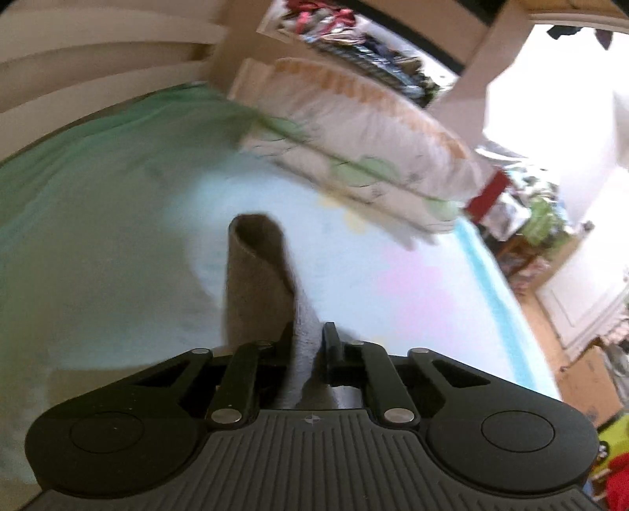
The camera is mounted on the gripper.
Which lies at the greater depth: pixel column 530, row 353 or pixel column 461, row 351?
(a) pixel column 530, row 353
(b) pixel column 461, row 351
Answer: (a)
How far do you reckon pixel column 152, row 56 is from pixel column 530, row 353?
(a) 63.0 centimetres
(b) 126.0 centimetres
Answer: (b)
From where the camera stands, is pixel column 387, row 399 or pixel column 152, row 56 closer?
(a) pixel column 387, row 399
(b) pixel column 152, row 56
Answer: (a)
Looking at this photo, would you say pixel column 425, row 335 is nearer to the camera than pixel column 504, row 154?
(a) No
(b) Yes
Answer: (b)
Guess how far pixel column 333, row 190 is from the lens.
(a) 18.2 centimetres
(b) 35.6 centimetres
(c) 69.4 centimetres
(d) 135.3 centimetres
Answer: (c)
